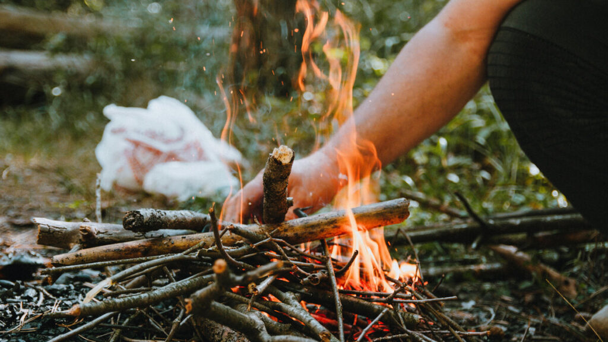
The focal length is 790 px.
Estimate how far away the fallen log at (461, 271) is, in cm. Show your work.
Endpoints: (423, 275), (509, 270)
Real span ≈ 14.3 cm
Span in the image = sqrt((509 - 423)^2 + (275 - 270)^2) = 86 px
Depth = focal length * real span / span in the image = 790 * 14.3 / 86 = 131.4 cm
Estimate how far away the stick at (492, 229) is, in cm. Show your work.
Endpoints: (386, 239), (587, 222)
Real span ≈ 33.8 cm
Span in the image = sqrt((587 - 386)^2 + (239 - 222)^2) = 202 px
Depth = focal length * real span / span in the image = 790 * 33.8 / 202 = 132.2 cm
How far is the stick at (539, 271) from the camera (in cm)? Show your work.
Endpoints: (489, 245), (576, 295)
Real span ≈ 16.5 cm
Span in the image = sqrt((576 - 489)^2 + (295 - 245)^2) = 100 px
Depth = focal length * real span / span in the image = 790 * 16.5 / 100 = 130.3 cm
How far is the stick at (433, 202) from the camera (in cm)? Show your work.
Endpoints: (400, 191), (464, 218)
Real span ≈ 12.8 cm
Span in the image = sqrt((464 - 400)^2 + (218 - 191)^2) = 69 px
Depth = focal length * real span / span in the image = 790 * 12.8 / 69 = 146.6 cm
